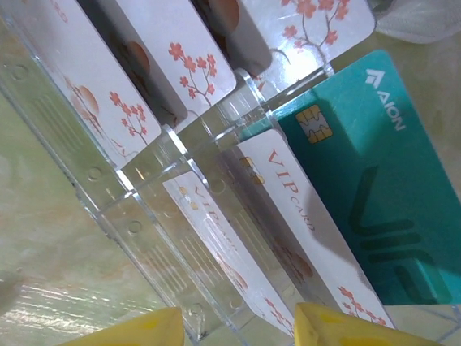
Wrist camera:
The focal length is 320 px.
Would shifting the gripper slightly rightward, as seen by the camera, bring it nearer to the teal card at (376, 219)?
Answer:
Yes.
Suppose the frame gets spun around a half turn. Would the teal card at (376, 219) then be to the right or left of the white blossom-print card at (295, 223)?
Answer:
Left.
